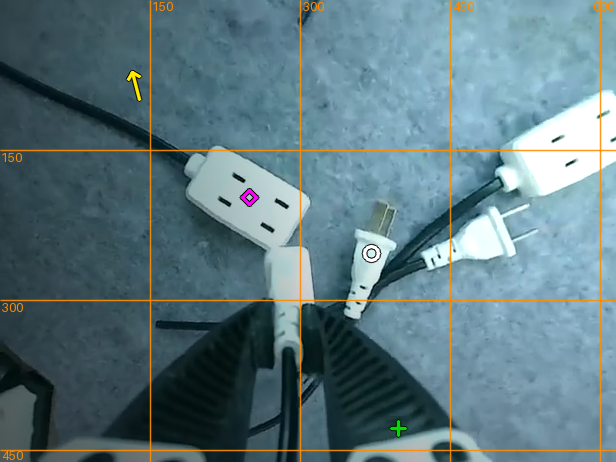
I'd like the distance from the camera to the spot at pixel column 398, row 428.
0.081 metres
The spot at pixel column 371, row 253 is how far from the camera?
0.184 metres
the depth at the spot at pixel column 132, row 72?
0.204 metres
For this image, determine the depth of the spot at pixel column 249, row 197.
0.186 metres
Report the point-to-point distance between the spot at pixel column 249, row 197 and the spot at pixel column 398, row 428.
0.124 metres
